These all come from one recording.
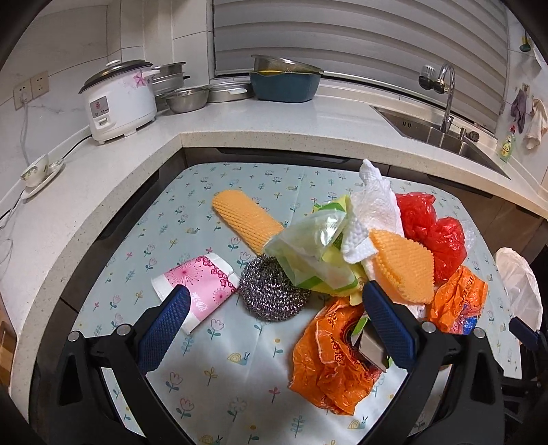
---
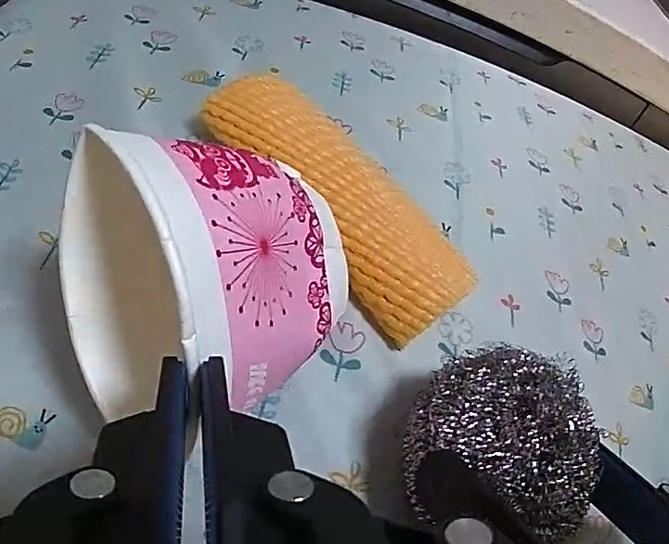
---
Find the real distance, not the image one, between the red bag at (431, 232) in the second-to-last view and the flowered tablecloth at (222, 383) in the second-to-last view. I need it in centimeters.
About 29.9 cm apart.

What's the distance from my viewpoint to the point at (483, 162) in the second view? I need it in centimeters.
The camera is 31.0 cm from the point at (483, 162) in the second view.

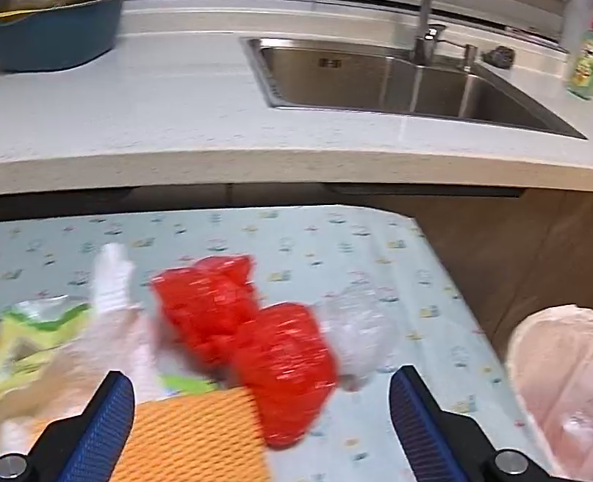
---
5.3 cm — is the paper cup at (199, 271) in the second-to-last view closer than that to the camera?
No.

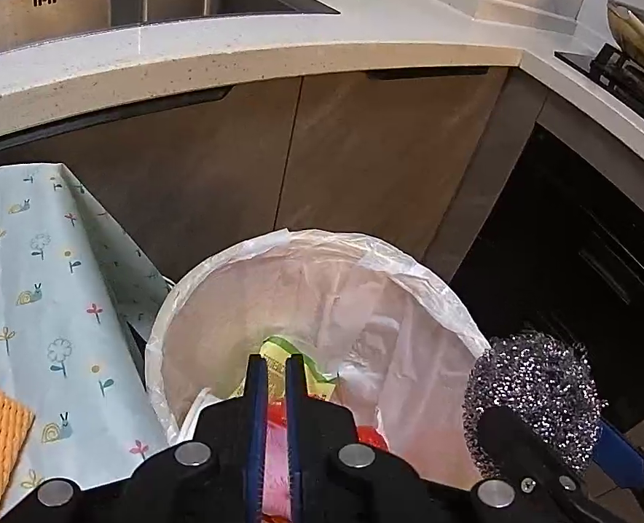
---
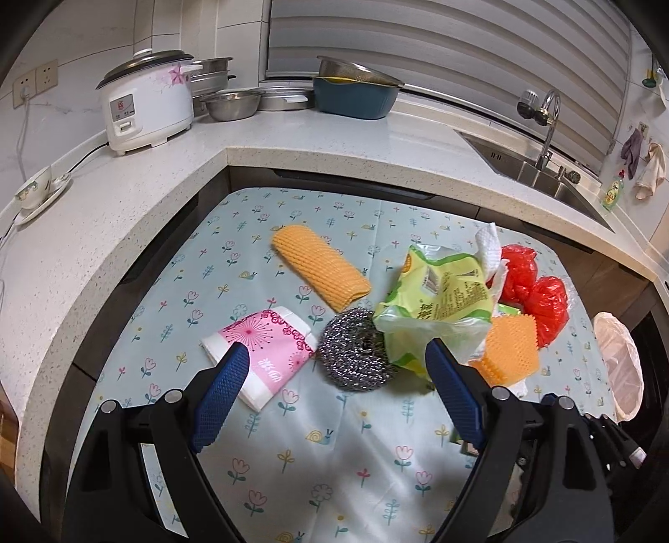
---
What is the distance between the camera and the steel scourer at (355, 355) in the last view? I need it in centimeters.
Roughly 19.6 cm from the viewpoint.

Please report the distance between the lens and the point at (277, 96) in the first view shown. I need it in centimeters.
That's 63.0 cm.

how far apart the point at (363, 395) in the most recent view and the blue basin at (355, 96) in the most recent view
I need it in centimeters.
Straight line: 68.3 cm.

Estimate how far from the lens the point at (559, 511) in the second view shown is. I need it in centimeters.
The camera is 15.5 cm from the point at (559, 511) in the second view shown.

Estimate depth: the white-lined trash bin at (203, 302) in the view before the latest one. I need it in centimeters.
I'd say 32.9 cm.

